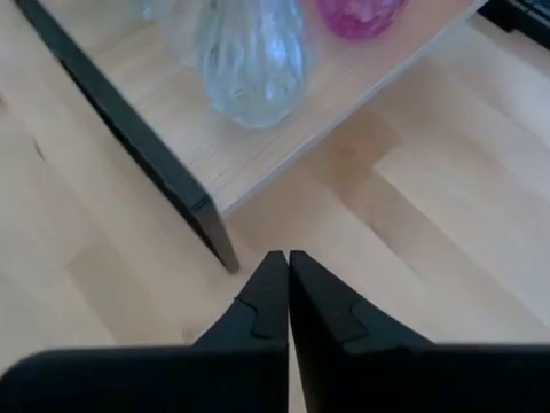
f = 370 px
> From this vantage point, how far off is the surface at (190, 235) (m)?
It's about 0.347 metres away.
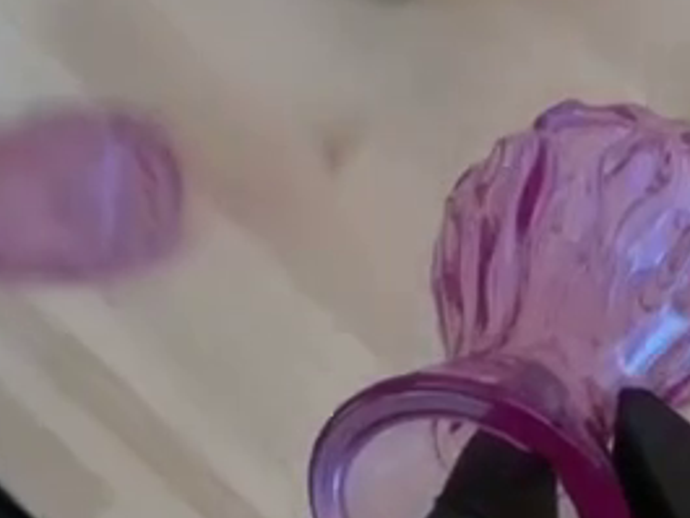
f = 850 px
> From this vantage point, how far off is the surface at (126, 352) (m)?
It's about 0.376 metres away.
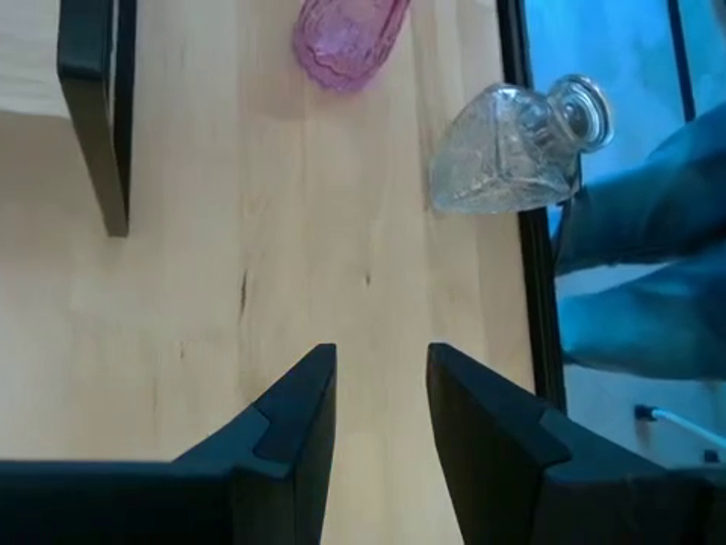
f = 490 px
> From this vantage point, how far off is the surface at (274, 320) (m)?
It's about 0.312 metres away.
